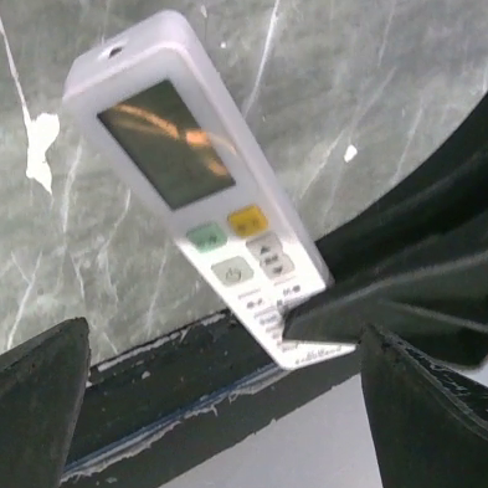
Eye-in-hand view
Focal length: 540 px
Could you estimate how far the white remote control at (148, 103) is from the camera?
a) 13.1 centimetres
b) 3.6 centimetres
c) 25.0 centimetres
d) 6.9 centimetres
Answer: a)
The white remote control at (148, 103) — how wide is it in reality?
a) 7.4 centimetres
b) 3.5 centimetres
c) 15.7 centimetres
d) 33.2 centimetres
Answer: b)
